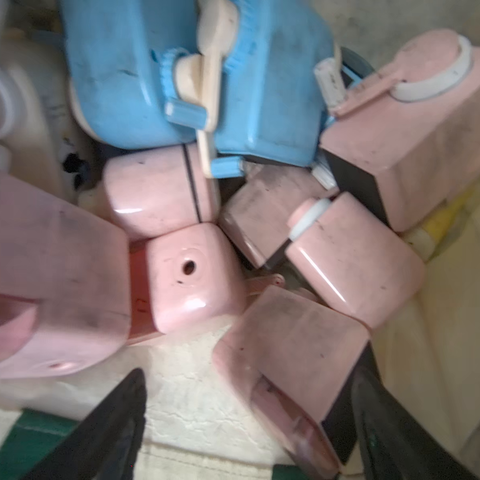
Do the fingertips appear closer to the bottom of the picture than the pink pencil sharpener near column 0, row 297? yes
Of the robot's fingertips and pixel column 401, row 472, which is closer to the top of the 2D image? the robot's fingertips
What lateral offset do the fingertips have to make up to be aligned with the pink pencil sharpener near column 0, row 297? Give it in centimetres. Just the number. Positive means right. -8.6
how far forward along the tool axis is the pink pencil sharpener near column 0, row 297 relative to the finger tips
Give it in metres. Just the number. 0.011
